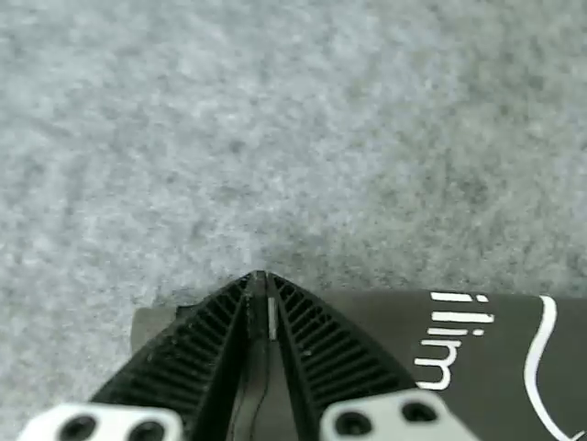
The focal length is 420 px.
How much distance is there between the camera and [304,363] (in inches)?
3.50

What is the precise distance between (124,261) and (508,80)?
0.13 metres

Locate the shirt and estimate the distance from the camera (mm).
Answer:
(477, 341), 123 mm

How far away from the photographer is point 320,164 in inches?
4.90

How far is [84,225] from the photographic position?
122mm

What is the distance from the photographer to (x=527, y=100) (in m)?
0.13

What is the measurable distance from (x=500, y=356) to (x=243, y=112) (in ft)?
0.34

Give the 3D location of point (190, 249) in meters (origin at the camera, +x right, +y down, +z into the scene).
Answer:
(-0.028, 0.010, 0.126)

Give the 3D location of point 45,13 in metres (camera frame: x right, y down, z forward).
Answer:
(-0.064, -0.054, 0.112)

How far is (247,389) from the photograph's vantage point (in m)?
0.13

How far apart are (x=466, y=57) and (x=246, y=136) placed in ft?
0.23

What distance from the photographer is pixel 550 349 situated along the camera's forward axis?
12.4 cm

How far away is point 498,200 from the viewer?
0.13 metres

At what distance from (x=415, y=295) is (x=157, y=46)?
3.97 inches

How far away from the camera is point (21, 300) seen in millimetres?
125
